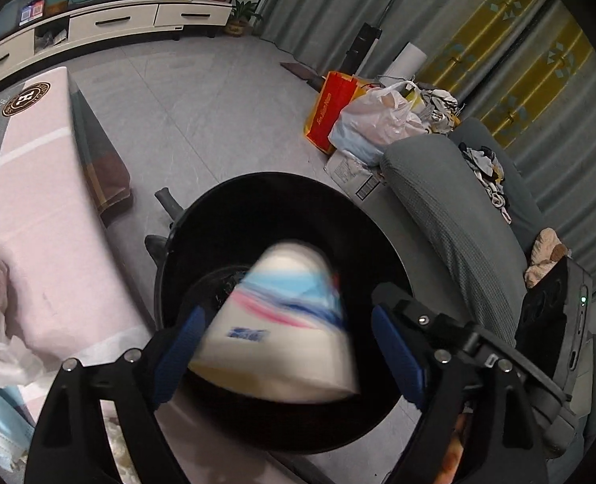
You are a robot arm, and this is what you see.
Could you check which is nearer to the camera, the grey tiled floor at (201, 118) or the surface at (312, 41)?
the grey tiled floor at (201, 118)
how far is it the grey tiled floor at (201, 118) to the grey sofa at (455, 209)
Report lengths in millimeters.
about 936 millimeters
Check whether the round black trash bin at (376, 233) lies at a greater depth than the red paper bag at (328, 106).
no
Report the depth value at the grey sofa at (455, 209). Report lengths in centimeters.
about 49.9 centimeters
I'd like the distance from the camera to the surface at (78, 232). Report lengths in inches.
about 4.5 inches
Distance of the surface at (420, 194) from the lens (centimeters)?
about 50.4 centimeters
